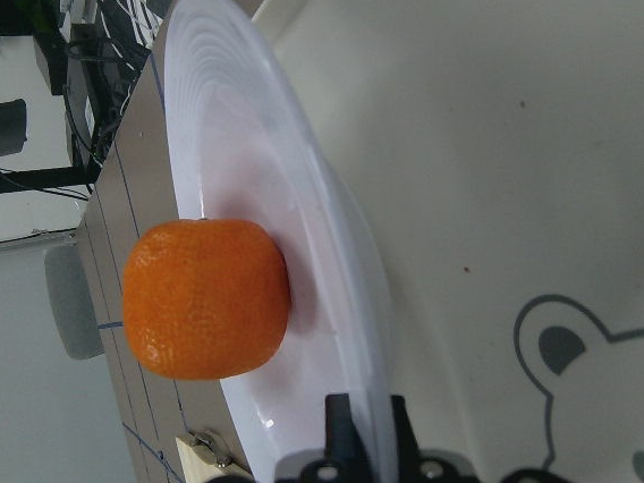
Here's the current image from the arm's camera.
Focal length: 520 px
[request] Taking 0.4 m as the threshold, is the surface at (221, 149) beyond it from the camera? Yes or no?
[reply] No
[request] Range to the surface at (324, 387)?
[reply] It's roughly 0.212 m from the lens.
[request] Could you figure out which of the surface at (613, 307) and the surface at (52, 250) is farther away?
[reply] It's the surface at (52, 250).
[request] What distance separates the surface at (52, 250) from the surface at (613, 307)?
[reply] That's roughly 2.014 m.
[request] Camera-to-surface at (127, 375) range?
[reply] Its depth is about 1.002 m.
